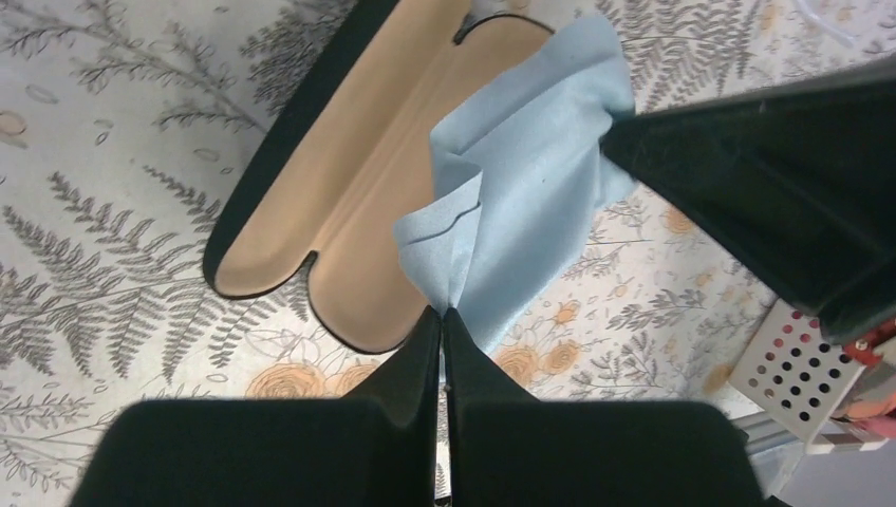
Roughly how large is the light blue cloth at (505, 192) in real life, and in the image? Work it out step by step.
Real span ≈ 9.6 cm
Opposite edges: (417, 288), (625, 64)
Apparent span = √((625 − 417)² + (288 − 64)²) = 306 px
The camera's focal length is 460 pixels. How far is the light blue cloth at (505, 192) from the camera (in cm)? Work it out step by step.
Depth = focal length × real span ÷ apparent span = 460 × 9.6 ÷ 306 = 14.4 cm
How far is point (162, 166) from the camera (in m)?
0.175
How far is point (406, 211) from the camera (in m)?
0.226
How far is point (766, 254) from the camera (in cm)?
13.3
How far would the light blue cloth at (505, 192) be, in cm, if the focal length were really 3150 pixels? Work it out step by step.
Depth = focal length × real span ÷ apparent span = 3150 × 9.6 ÷ 306 = 98.8 cm
